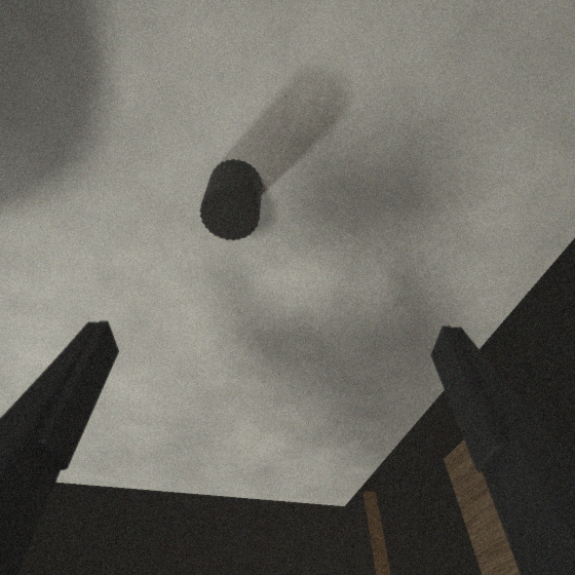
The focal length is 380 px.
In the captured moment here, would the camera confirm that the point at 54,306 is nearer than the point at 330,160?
No

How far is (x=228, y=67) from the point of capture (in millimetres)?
134

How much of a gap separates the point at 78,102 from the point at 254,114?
6.5 centimetres

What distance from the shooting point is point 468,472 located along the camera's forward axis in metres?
1.62

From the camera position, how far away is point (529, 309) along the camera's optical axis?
1182mm

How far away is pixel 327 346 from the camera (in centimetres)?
23.0

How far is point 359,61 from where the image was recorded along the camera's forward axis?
0.438ft

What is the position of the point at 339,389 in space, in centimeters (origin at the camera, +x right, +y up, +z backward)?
(3.5, -6.9, -25.9)

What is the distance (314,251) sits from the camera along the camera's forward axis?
18.5cm

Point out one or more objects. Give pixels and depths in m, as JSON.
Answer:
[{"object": "cap", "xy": [232, 200], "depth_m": 0.139}]

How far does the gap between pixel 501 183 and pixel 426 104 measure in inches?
2.01

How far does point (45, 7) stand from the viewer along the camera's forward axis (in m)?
0.12

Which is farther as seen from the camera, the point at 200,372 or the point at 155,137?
the point at 200,372

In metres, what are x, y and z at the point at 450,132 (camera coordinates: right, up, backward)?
(0.064, 0.061, -0.150)

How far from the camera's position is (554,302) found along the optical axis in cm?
116.4

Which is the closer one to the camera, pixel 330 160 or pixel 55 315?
pixel 330 160

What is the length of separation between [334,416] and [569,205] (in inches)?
7.64

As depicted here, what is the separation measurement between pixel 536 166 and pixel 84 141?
0.18 m
